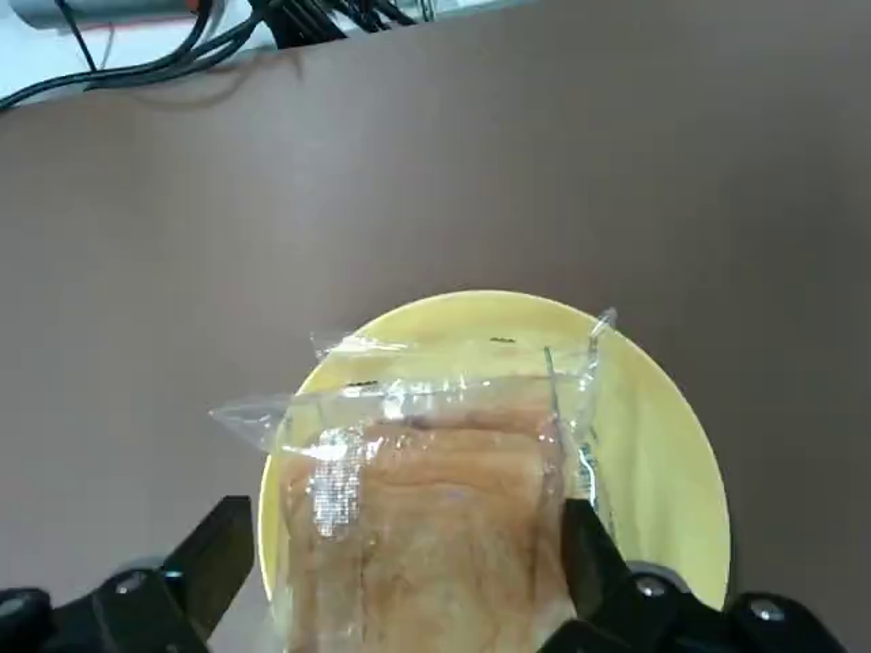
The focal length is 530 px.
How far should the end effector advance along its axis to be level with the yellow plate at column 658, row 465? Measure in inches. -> 2.3in
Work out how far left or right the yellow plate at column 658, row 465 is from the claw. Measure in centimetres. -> Right: 9.7cm
